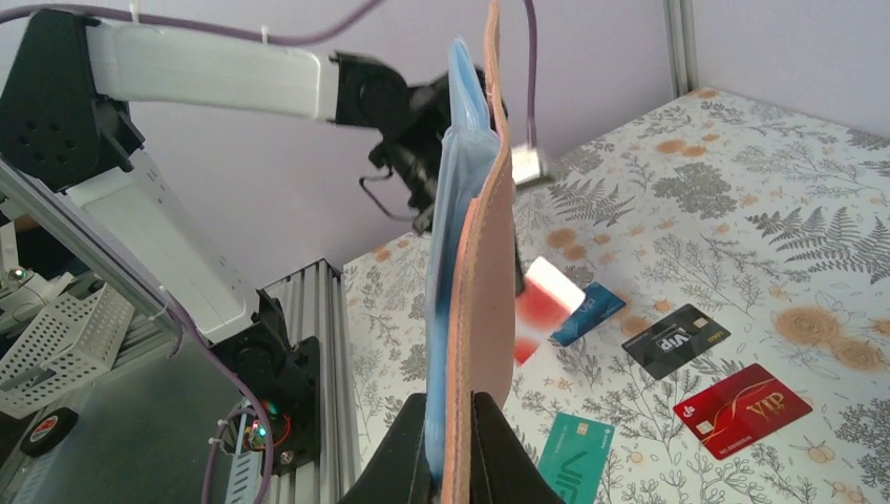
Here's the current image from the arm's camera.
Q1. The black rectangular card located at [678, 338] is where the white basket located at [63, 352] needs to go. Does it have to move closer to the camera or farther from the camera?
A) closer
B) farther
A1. A

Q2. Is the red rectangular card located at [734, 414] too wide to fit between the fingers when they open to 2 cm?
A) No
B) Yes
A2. B

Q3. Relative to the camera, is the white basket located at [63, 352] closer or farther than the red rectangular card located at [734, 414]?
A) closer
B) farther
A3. B

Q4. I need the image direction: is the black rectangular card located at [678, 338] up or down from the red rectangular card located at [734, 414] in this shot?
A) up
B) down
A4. A

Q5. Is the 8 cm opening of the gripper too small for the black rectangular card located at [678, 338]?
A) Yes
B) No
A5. B

